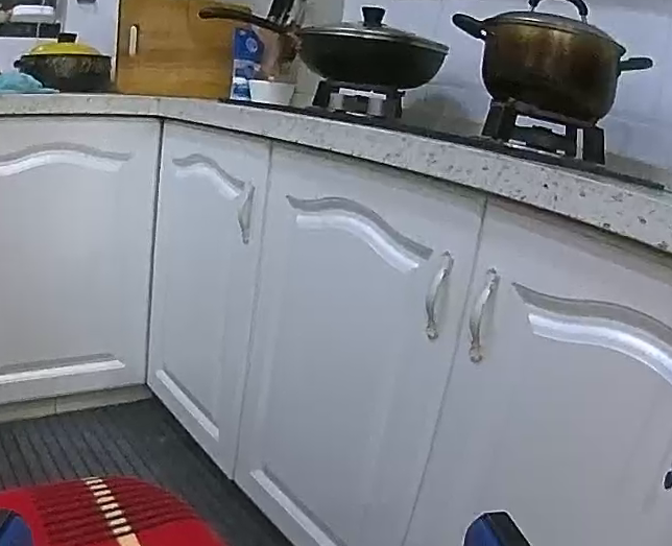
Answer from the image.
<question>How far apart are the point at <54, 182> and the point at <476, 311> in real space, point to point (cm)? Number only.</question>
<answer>96.2</answer>
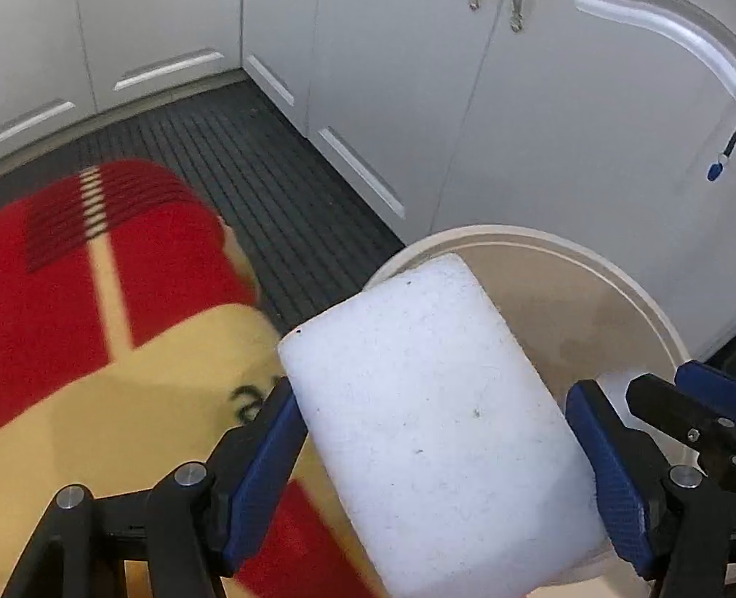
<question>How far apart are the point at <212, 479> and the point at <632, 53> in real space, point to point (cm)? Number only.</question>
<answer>46.2</answer>
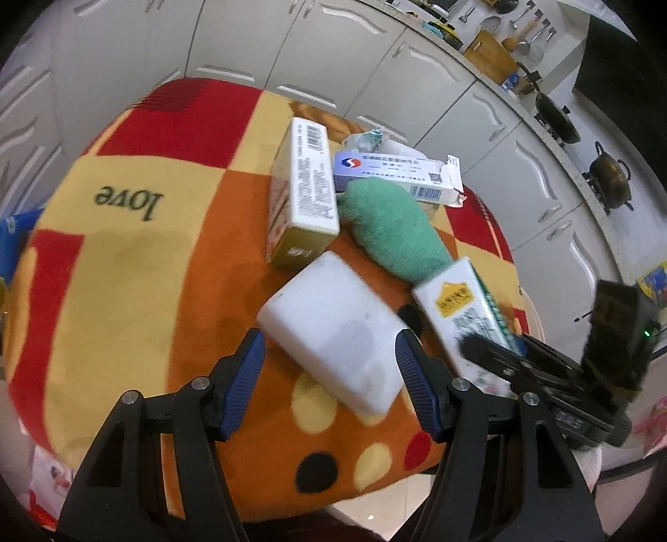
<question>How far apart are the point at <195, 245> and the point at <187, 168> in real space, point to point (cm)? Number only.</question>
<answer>7.3</answer>
